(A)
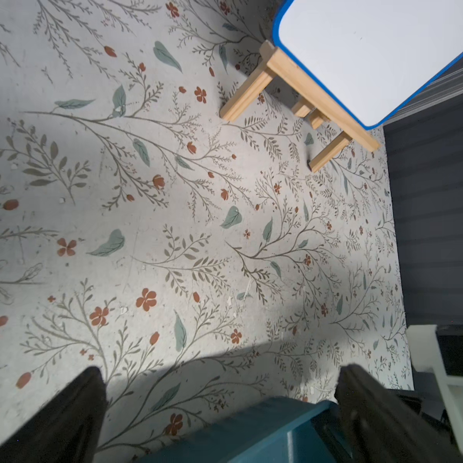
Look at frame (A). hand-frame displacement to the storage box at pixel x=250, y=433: Right by 25 mm, down by 135 mm, forward by 52 mm
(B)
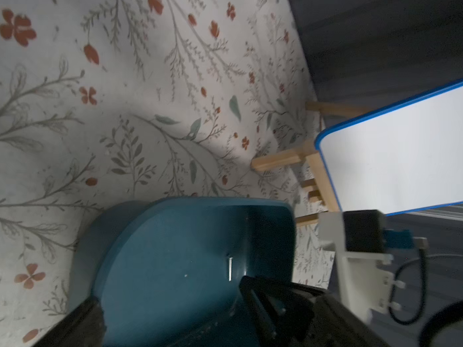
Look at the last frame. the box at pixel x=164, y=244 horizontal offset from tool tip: Left by 39 mm
